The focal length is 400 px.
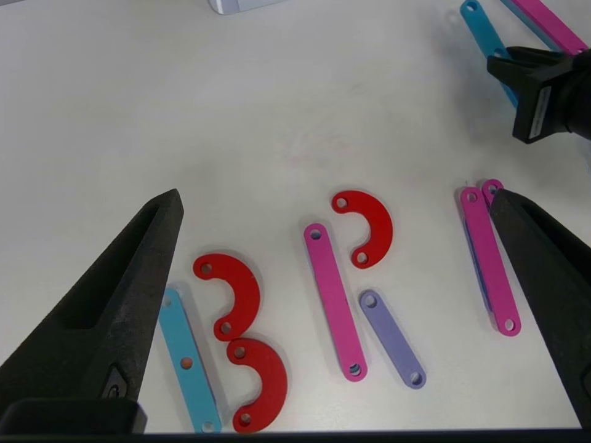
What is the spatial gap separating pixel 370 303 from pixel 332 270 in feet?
0.141

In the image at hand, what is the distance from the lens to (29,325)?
32.1 centimetres

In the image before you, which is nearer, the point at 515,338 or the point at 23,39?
the point at 515,338

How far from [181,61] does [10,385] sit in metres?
0.354

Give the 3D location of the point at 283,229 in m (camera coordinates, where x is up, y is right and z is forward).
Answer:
(-0.007, -0.010, 0.341)

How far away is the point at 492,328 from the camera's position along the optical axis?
0.334 metres

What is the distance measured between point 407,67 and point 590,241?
9.21 inches

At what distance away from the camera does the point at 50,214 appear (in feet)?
1.106

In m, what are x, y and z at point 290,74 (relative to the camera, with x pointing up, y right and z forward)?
(0.137, -0.004, 0.369)

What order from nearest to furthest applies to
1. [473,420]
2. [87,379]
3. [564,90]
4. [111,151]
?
[87,379] < [564,90] < [473,420] < [111,151]

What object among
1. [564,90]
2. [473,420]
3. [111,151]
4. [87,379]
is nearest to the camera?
[87,379]

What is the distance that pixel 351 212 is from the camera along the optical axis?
34.6cm

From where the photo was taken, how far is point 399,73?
1.228ft

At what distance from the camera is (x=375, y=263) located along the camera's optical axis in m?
0.335

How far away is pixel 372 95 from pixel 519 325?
9.46 inches

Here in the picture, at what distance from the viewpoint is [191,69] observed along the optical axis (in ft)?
1.203

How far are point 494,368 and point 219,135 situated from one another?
0.310 m

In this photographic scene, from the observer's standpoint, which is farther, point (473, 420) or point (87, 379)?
point (473, 420)

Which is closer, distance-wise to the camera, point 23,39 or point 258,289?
point 258,289

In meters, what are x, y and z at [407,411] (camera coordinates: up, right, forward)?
(-0.155, 0.091, 0.319)

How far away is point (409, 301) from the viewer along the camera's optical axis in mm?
335

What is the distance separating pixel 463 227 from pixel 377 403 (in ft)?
0.547

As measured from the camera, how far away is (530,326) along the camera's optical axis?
33.6 cm
